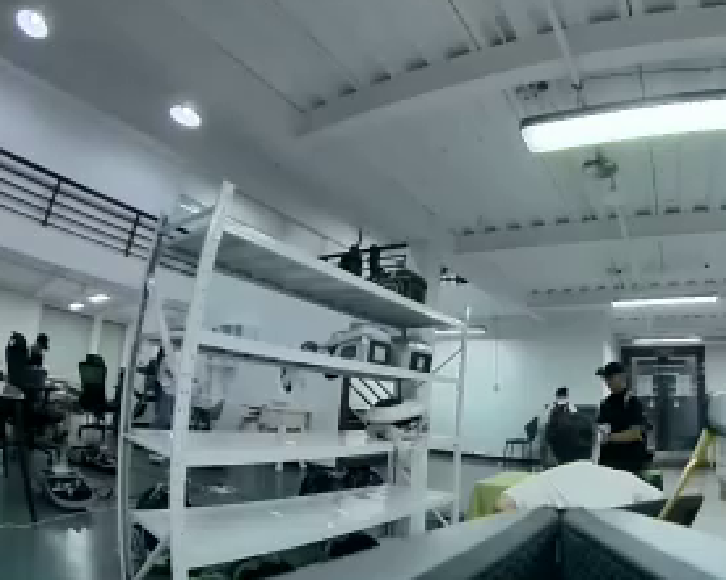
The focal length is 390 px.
proximity winner the spot at x=326, y=56 vs the shelves located at x=263, y=410: the spot at x=326, y=56
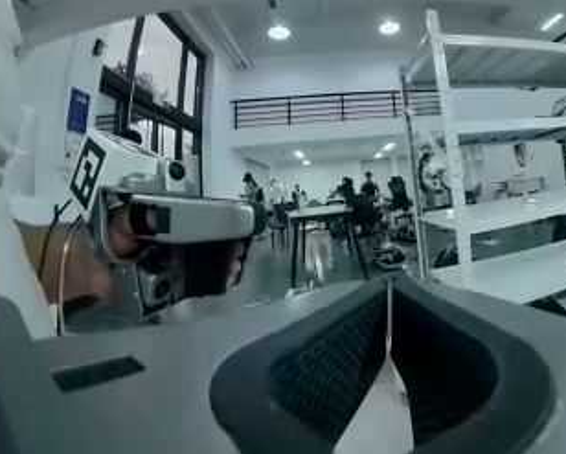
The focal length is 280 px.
proximity winner the spot at x=340, y=65 vs the spot at x=465, y=131: the spot at x=465, y=131
